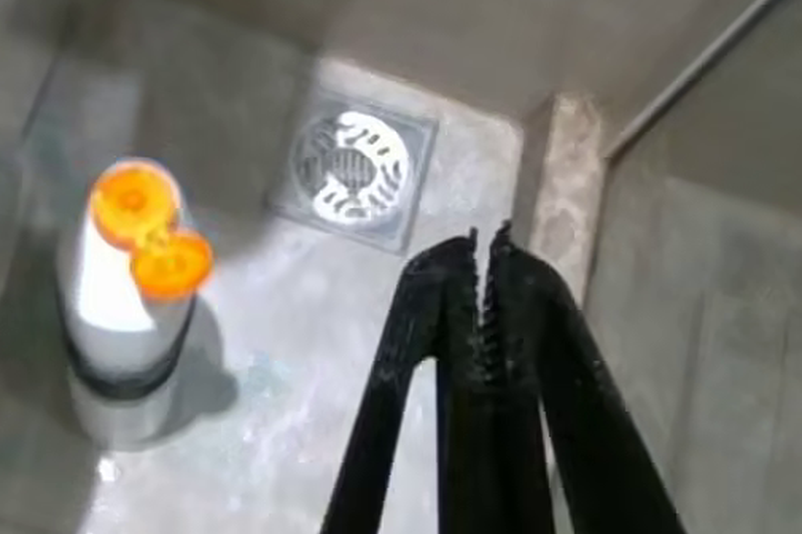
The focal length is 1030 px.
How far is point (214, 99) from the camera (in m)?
0.691
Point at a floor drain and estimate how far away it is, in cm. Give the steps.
Pixel: (354, 167)
Edge pixels: (290, 148), (421, 188)
Size in pixels = sqrt((421 - 290)**2 + (188 - 148)**2) = 137 px
Real size ~ 9.4 cm
Distance = focal length * real size / size in pixels = 1030 * 9.4 / 137 = 70.7 cm
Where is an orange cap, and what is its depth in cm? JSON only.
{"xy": [172, 266], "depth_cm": 38.0}
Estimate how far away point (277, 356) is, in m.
0.655
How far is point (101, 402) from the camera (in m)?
0.505
